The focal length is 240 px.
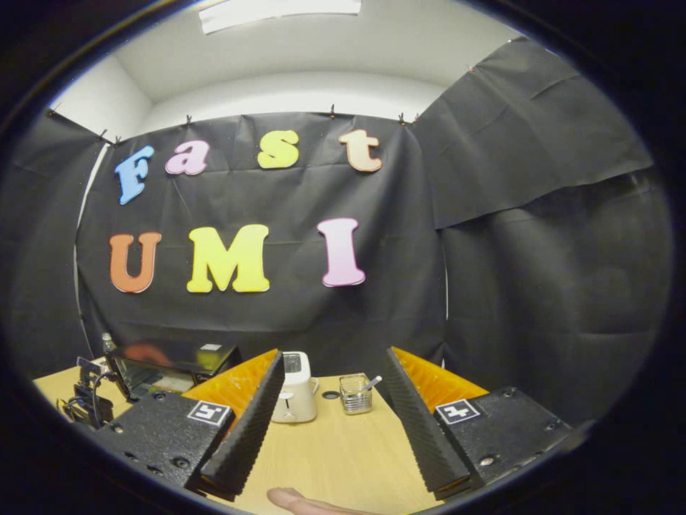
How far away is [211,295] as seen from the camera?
0.815m

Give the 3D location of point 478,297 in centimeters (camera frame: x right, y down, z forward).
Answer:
(54.1, 17.3, 78.6)

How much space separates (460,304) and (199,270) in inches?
44.03

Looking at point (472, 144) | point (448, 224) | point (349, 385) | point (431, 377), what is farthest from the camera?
point (448, 224)

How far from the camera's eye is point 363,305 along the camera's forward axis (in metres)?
0.927

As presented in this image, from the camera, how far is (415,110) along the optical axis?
119.3cm

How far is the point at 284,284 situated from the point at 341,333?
12.86 inches

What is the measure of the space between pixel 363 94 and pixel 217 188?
1.149 meters

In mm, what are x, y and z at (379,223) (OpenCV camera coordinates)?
(160, -166, 975)

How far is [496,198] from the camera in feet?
2.152

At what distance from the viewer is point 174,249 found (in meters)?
0.799

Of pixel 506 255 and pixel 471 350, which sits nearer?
pixel 506 255

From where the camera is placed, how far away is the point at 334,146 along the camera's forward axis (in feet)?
3.322

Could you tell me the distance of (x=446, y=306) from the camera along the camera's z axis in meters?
0.980

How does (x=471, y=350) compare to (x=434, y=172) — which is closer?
(x=471, y=350)

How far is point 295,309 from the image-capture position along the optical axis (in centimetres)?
87.3

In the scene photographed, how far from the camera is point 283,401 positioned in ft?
1.408

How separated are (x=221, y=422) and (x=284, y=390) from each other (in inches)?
19.15

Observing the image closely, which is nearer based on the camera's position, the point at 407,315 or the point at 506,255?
the point at 506,255

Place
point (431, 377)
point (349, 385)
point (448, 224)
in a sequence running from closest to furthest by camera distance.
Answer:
point (431, 377) → point (349, 385) → point (448, 224)

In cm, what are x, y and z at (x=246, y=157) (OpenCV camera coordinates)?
(-44.8, -54.6, 92.3)

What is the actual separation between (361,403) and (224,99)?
1850 millimetres

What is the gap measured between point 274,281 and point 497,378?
3.284 ft
